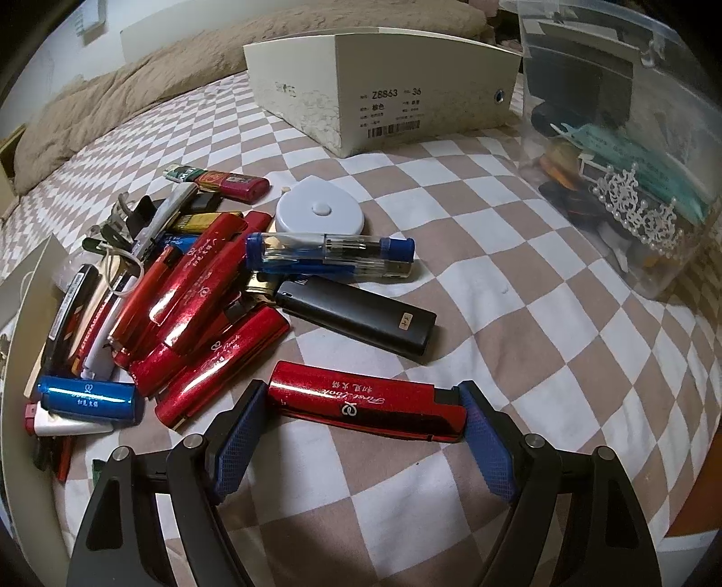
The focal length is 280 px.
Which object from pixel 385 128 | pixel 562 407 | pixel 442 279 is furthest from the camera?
pixel 385 128

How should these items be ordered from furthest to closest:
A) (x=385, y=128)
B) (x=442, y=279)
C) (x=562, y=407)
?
1. (x=385, y=128)
2. (x=442, y=279)
3. (x=562, y=407)

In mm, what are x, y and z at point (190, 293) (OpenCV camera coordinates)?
(-80, -8, 112)

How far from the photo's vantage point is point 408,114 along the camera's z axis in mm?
192

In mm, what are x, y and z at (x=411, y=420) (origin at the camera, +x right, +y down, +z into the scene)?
(19, 41, 94)

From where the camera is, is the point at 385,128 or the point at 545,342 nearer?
the point at 545,342

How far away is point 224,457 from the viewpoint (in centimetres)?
6.3

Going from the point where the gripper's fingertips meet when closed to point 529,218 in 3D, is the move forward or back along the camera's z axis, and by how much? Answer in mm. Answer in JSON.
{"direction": "forward", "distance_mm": 30}

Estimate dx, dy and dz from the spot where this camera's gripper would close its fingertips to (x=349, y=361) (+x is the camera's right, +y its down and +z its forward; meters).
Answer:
(-0.006, -0.014, -0.013)

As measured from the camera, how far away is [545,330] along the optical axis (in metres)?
0.117

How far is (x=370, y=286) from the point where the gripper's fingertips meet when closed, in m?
0.048

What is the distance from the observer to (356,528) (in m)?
0.080

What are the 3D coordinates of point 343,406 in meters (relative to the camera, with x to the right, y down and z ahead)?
(-0.006, 0.036, 0.097)

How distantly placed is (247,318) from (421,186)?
0.473 feet

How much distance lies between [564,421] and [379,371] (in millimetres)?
92

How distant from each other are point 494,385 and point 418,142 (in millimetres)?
216

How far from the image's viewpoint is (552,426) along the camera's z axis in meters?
0.093

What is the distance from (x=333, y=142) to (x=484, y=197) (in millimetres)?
128

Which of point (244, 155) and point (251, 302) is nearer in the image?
point (251, 302)

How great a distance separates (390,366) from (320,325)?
0.119ft

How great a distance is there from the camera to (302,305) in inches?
4.70

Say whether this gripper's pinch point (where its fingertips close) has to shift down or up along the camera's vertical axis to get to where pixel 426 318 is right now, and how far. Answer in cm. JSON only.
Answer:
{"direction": "up", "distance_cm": 3.3}

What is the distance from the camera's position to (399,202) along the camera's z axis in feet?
0.554

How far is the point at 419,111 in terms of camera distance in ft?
0.639

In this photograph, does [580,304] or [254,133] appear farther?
[254,133]

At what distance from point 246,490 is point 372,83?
260 mm

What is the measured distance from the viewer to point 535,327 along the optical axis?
0.389 ft
